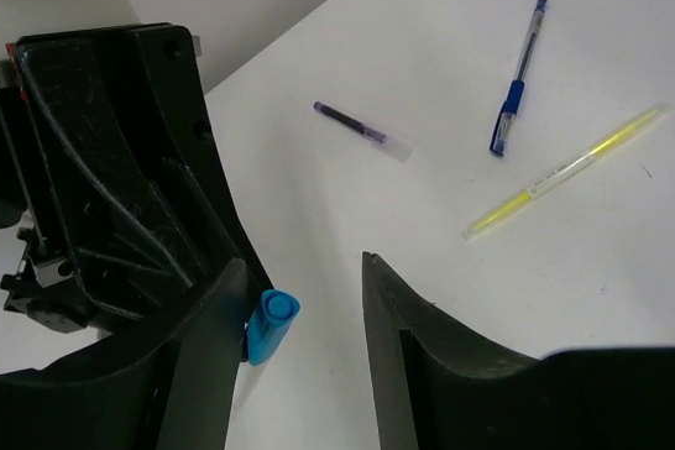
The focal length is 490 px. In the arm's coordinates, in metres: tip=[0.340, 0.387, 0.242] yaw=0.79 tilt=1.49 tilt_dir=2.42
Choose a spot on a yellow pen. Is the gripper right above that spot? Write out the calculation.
Yellow pen: at (644, 119)
Where the gripper would land: (499, 398)
Error right in the picture: about 0.132 m
Error up in the picture: about 0.156 m
Picture right, in the arm's axes = (cos(yaw), sin(yaw)) = (cos(0.79), sin(0.79)) = (0.704, 0.710)
Picture up, in the arm's axes = (-sin(yaw), cos(yaw)) = (-0.710, 0.704)
Move = error right * picture right + error up * picture up = 0.132 * (0.704, 0.710) + 0.156 * (-0.710, 0.704) = (-0.018, 0.204) m
New position = tip + move = (0.340, 0.387) + (-0.018, 0.204) = (0.322, 0.591) m
Length of the move = sqrt((-0.018)^2 + 0.204^2) = 0.205 m
Lined up (within 0.02 m)? 0.205 >= 0.02, so no
